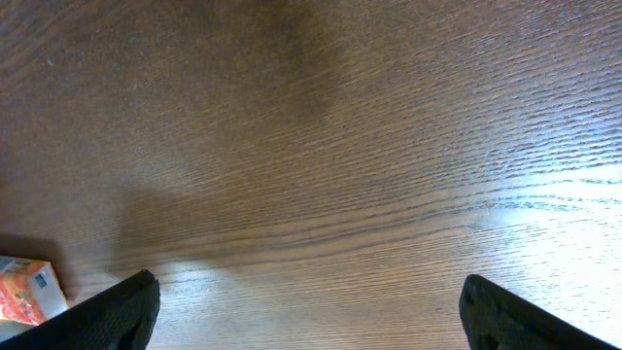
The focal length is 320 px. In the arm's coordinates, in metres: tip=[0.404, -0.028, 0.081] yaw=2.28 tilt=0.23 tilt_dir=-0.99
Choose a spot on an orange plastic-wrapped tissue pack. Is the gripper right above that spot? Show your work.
Orange plastic-wrapped tissue pack: at (33, 300)
Going straight down, the gripper lands at: (345, 176)
Gap right in the image ≈ -0.249 m
Gap up in the image ≈ -0.129 m
Image right, in the arm's axes = (cos(yaw), sin(yaw)) = (cos(2.28), sin(2.28)) = (-0.651, 0.759)
Image up, in the arm's axes = (-sin(yaw), cos(yaw)) = (-0.759, -0.651)
Move = gap right × image right + gap up × image up = -0.249 × (-0.651, 0.759) + (-0.129) × (-0.759, -0.651) = (0.260, -0.105) m
Target = tip + move = (0.404, -0.028) + (0.260, -0.105) = (0.664, -0.133) m
Distance to move = √(0.260² + (-0.105)²) = 0.280 m
Lined up (within 0.02 m)? 0.280 ≥ 0.02, so no
